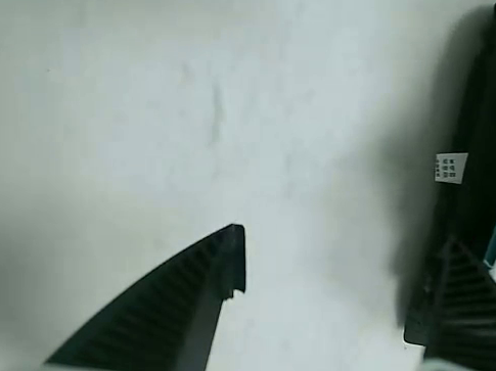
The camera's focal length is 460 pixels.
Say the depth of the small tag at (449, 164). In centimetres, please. 21.5cm
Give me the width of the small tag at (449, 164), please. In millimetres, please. 12mm
